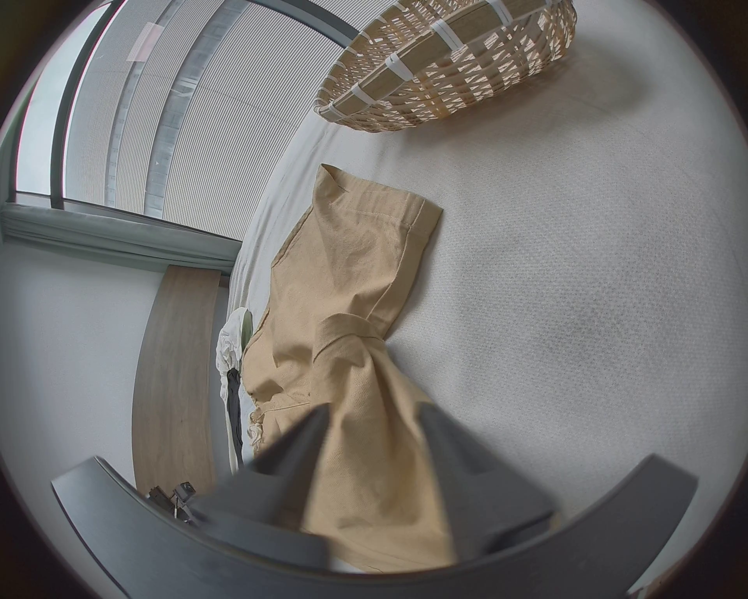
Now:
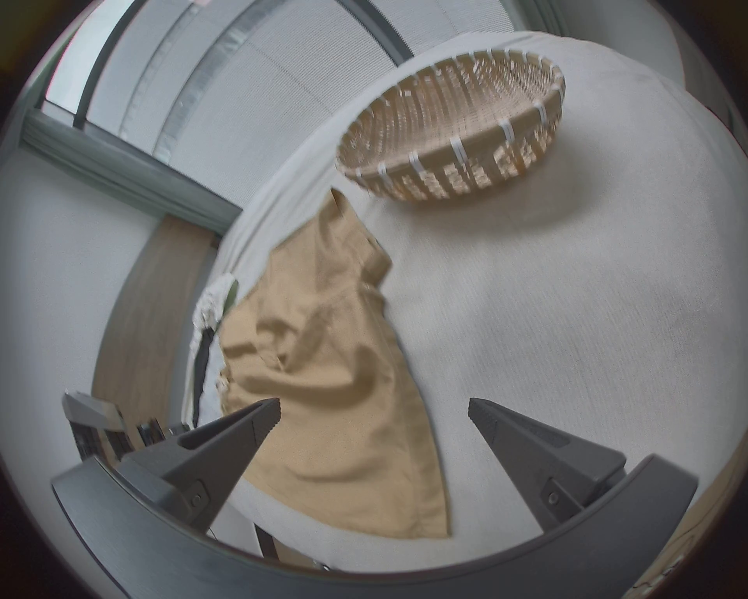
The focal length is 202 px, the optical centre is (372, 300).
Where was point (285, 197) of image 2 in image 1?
[276, 207]
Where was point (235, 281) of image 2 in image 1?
[247, 312]
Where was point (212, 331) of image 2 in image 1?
[237, 373]
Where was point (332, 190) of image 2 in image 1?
[323, 166]
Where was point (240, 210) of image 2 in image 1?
[240, 242]
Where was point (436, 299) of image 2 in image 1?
[549, 233]
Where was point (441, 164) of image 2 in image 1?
[481, 30]
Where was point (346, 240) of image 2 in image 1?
[358, 210]
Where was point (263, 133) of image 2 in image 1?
[240, 159]
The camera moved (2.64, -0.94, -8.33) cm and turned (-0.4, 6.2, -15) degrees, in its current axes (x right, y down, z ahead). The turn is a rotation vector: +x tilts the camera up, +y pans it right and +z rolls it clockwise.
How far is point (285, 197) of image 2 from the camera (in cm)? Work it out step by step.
Same point in image 1: (276, 207)
Lens distortion: too large to triangulate
Depth by eye ≈ 55.7 cm
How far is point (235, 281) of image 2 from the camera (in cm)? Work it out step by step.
Same point in image 1: (247, 312)
Lens distortion: too large to triangulate
Depth by eye ≈ 57.2 cm
